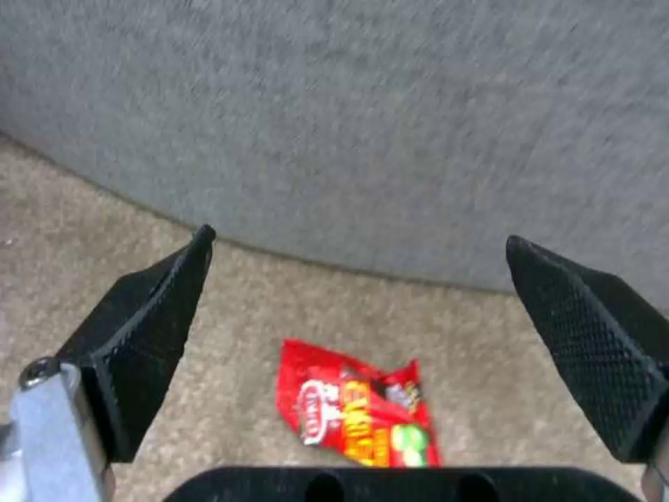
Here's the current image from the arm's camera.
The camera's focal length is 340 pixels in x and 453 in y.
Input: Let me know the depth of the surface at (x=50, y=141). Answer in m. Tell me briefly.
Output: Somewhere near 0.213 meters.
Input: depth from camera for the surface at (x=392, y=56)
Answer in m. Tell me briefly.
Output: The camera is 0.126 meters from the surface at (x=392, y=56).
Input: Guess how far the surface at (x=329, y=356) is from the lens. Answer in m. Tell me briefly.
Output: Approximately 0.171 meters.
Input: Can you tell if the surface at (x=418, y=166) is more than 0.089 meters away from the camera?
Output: yes
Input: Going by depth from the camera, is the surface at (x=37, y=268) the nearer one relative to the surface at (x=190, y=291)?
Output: no
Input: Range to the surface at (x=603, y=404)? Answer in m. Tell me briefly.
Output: About 0.080 meters from the camera.
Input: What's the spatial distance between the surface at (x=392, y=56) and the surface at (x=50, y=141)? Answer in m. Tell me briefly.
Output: roughly 0.219 meters
